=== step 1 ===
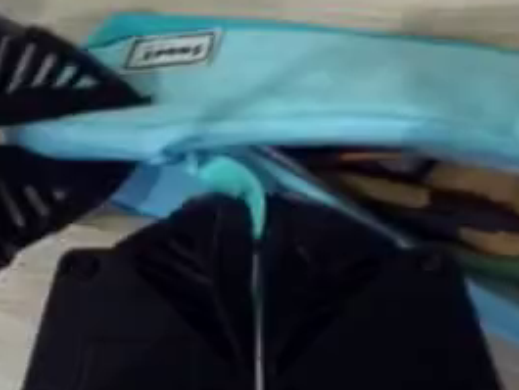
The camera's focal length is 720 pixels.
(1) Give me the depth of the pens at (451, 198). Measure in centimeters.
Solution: 23.9 centimeters
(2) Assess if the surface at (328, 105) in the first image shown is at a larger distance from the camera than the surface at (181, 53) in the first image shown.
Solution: nope
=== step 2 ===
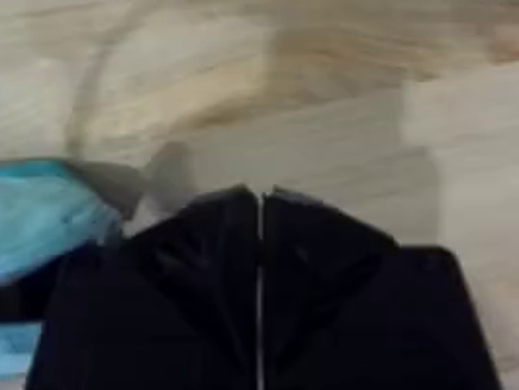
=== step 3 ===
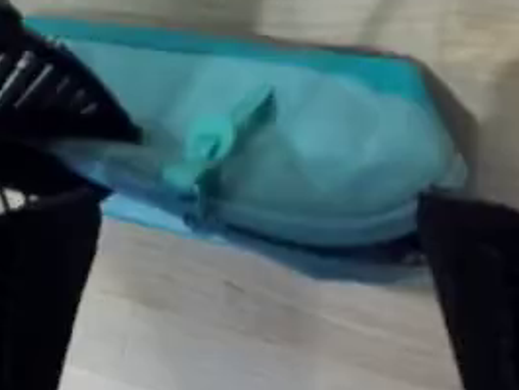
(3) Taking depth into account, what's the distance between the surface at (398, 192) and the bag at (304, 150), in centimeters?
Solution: 3.3 centimeters
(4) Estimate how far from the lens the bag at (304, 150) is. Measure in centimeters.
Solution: 23.2 centimeters
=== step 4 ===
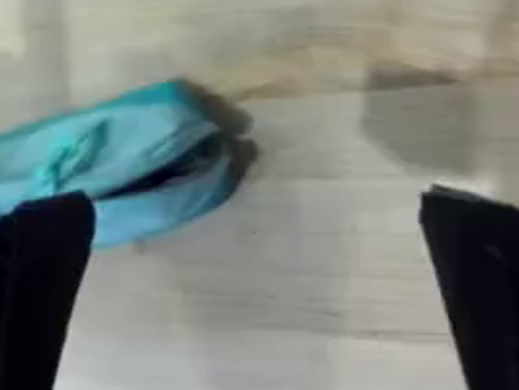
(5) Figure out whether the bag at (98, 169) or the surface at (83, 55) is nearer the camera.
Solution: the bag at (98, 169)
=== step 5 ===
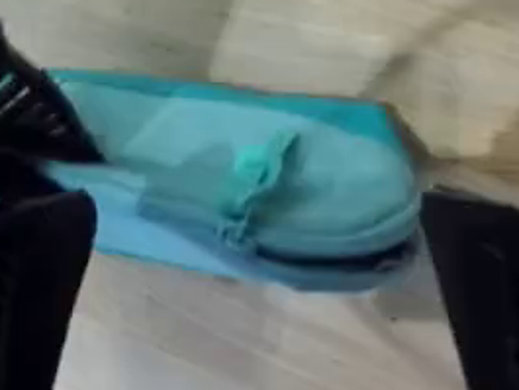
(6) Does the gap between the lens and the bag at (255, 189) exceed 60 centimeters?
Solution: nope
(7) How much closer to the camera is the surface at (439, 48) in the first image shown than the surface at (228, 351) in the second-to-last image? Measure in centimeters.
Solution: 21.1 centimeters
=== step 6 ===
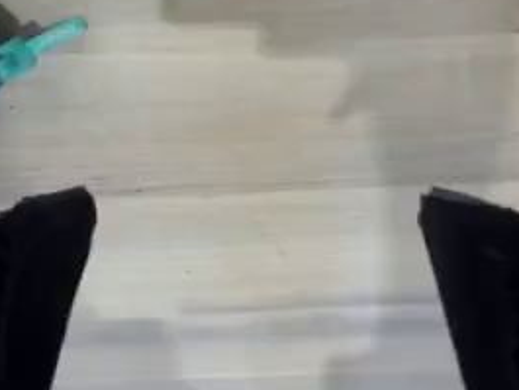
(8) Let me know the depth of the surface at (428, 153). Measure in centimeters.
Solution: 41.9 centimeters
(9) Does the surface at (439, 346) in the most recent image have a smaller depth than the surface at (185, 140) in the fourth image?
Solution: nope
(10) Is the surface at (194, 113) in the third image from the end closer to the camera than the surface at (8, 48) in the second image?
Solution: nope
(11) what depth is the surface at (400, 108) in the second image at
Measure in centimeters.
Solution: 31.1 centimeters
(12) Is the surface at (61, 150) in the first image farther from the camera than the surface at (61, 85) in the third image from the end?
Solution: nope
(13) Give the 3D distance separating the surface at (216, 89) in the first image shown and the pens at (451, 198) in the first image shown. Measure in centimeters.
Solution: 8.6 centimeters
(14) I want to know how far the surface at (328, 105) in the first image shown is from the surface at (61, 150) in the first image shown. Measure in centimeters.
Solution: 8.1 centimeters
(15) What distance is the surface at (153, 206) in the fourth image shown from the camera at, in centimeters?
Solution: 36.6 centimeters
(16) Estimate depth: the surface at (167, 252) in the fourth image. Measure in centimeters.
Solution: 44.4 centimeters
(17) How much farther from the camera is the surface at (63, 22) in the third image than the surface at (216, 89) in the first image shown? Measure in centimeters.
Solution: 9.2 centimeters
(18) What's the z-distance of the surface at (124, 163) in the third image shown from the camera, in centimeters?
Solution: 22.7 centimeters
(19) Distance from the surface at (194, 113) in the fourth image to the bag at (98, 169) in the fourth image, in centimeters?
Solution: 6.2 centimeters
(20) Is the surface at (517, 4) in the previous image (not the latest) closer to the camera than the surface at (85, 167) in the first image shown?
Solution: nope
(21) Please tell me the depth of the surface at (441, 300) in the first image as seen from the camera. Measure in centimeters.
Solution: 13.7 centimeters
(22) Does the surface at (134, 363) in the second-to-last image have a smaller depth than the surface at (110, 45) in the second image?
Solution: nope
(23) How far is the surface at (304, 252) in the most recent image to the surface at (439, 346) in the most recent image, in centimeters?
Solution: 12.1 centimeters
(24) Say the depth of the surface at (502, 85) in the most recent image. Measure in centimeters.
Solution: 39.8 centimeters
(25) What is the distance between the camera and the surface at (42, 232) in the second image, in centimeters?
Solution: 24.5 centimeters
